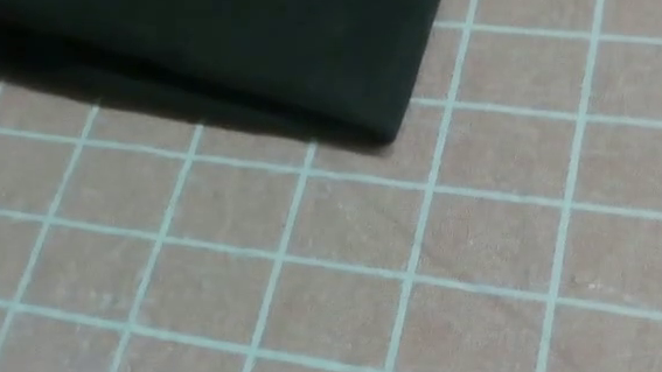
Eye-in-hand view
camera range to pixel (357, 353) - 37 centimetres
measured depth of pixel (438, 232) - 39 centimetres
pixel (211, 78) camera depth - 42 centimetres
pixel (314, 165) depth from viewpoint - 41 centimetres
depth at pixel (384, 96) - 41 centimetres
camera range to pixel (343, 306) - 38 centimetres
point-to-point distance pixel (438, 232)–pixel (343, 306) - 4 centimetres
